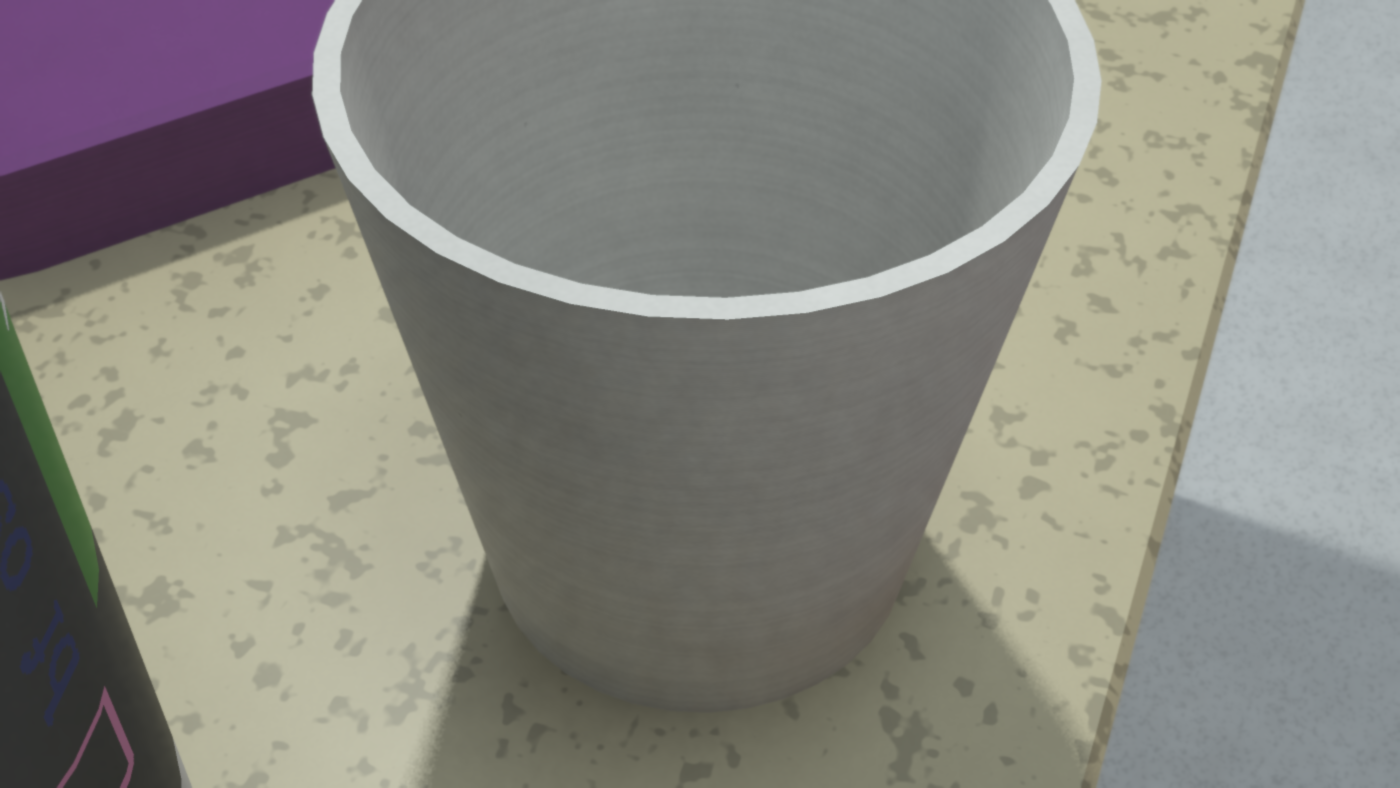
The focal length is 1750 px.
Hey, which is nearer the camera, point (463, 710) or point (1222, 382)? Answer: point (463, 710)
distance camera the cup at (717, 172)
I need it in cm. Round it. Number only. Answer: 26
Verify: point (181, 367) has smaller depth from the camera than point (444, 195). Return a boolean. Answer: False
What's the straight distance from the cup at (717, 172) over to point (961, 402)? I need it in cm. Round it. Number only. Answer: 7
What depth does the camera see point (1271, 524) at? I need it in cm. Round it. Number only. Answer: 132
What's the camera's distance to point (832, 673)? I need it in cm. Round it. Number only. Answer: 25
